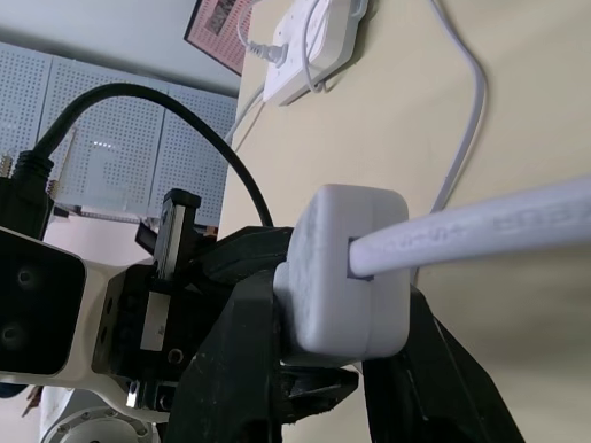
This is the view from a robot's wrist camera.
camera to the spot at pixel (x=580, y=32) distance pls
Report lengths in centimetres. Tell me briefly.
Close to 19.1 centimetres.
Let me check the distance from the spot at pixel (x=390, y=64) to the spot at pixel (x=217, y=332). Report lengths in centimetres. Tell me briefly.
Best guess: 28.8 centimetres.
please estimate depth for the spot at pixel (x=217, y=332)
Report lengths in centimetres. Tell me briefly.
7.3 centimetres from the camera.
